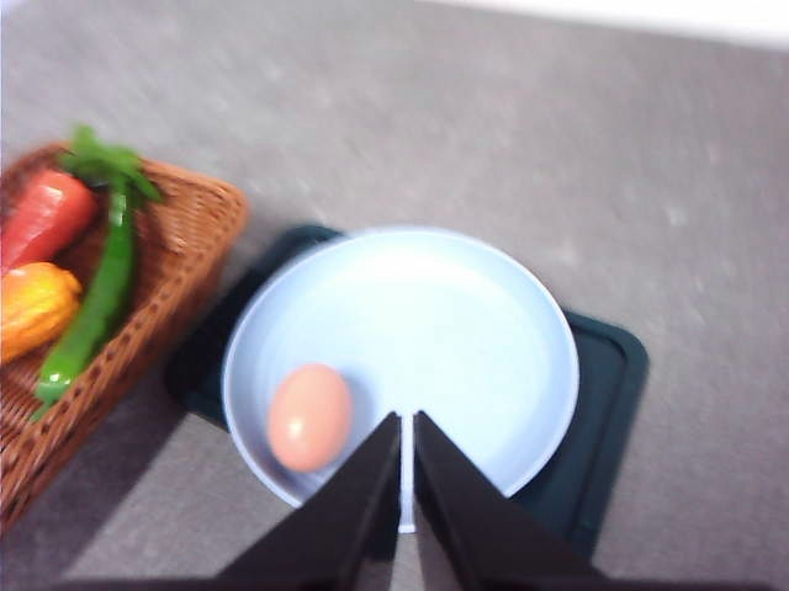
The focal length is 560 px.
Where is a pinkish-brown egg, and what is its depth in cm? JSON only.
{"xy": [311, 409], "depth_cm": 28.3}
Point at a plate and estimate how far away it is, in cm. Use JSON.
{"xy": [425, 317], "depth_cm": 36.1}
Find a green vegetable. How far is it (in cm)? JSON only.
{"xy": [96, 163], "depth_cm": 38.2}
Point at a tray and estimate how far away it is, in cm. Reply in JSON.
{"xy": [568, 495], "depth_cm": 28.9}
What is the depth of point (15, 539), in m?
0.295
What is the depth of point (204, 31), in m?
0.655
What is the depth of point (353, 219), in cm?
43.7
